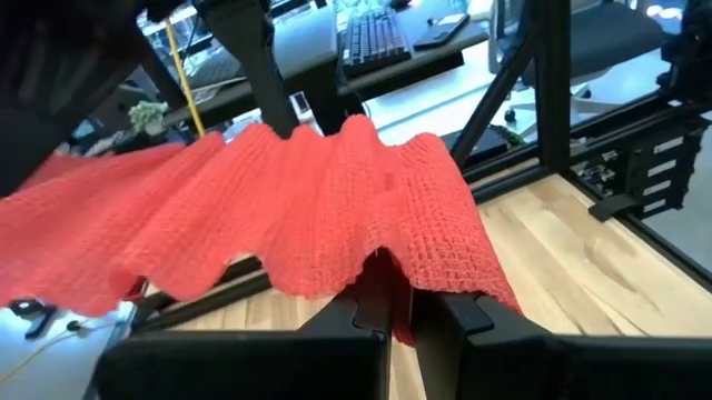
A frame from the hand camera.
point (651, 96) observed depth	58 cm
point (273, 89) observed depth	49 cm
point (500, 101) observed depth	47 cm
point (425, 38) observed depth	83 cm
point (152, 298) observed depth	63 cm
